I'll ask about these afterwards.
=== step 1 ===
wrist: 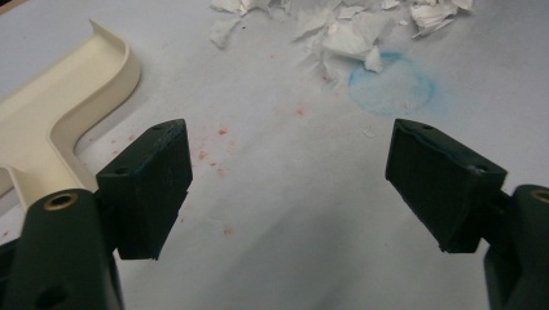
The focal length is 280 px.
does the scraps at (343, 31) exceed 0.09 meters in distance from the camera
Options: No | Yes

Yes

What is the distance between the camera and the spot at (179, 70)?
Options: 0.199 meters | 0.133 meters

0.199 meters

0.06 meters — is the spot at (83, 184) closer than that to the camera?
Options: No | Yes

No

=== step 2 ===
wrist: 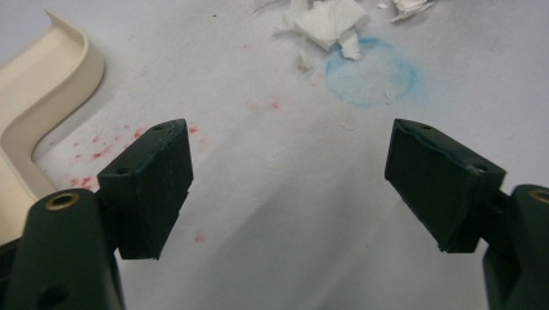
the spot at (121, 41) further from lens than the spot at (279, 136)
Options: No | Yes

Yes

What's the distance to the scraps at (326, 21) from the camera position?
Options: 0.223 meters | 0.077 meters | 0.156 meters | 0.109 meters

0.156 meters

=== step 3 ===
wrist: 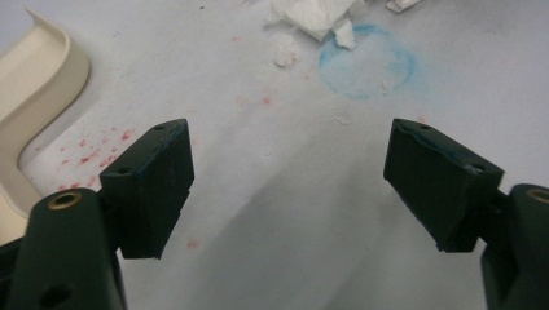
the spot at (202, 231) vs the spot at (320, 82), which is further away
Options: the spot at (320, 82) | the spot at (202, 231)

the spot at (320, 82)

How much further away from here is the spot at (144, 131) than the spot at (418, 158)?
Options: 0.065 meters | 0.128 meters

0.065 meters

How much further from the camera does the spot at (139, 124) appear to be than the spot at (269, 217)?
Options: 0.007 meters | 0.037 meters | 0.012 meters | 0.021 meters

0.037 meters

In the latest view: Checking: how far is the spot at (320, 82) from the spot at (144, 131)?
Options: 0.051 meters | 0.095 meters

0.095 meters

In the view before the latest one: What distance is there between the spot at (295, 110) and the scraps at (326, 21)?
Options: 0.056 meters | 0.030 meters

0.056 meters

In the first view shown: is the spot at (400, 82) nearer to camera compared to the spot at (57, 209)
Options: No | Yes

No

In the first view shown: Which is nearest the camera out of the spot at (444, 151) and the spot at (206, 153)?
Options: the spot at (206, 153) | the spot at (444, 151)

the spot at (444, 151)

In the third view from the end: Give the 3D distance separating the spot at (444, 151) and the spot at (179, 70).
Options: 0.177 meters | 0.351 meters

0.177 meters

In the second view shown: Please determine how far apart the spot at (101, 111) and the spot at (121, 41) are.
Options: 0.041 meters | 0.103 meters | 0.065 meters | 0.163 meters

0.065 meters

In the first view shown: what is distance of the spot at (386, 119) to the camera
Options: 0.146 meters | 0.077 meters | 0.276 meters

0.146 meters

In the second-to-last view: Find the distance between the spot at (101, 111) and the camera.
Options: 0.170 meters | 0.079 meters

0.170 meters

